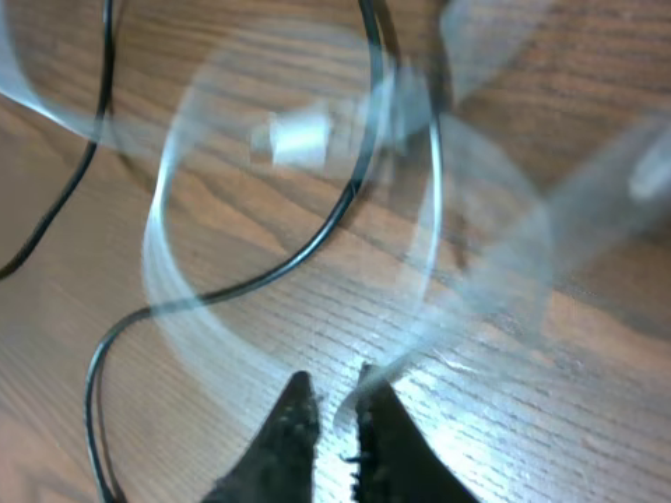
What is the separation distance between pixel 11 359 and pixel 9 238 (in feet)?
0.283

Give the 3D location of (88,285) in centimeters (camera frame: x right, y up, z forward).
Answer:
(-14.8, -2.1, 26.8)

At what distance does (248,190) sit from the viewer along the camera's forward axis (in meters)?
0.208

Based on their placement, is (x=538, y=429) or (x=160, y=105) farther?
(x=160, y=105)

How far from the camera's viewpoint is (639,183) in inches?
5.38

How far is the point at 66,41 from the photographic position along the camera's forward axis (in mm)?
276

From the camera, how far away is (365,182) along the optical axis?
0.180m

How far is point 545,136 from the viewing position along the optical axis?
0.487 feet

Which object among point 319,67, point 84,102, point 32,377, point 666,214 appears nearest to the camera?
point 666,214

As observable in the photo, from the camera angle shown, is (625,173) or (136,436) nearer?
(625,173)

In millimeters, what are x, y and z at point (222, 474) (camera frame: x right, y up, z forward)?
(-55, -108, 218)

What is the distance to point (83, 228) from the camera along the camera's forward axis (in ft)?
0.886

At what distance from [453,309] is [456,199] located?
4.0cm

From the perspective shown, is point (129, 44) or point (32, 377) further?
point (32, 377)

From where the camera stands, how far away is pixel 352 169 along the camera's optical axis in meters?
0.182

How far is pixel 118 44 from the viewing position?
252mm

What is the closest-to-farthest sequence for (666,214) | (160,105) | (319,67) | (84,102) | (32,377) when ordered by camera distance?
1. (666,214)
2. (319,67)
3. (160,105)
4. (84,102)
5. (32,377)

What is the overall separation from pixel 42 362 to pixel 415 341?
0.260m

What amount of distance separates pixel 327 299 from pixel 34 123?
0.813 feet

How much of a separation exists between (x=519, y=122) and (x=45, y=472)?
0.349 m

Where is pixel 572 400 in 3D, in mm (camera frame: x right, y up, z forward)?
(76, -48, 146)

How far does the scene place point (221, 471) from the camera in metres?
0.219

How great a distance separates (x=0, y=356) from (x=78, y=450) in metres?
0.107
